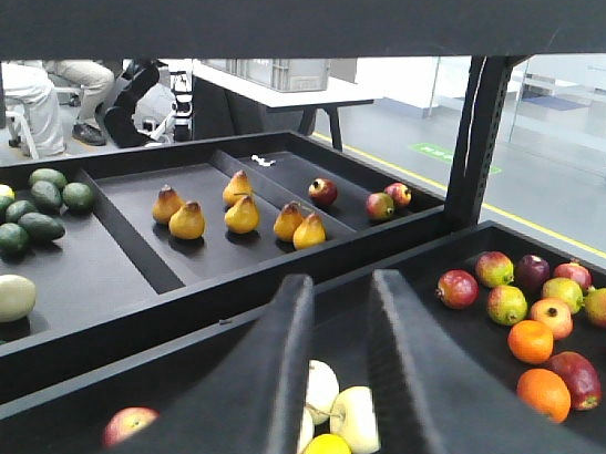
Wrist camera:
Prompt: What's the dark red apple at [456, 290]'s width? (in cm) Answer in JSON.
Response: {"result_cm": 7.6}

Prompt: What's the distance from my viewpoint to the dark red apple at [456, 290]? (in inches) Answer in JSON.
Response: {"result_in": 41.7}

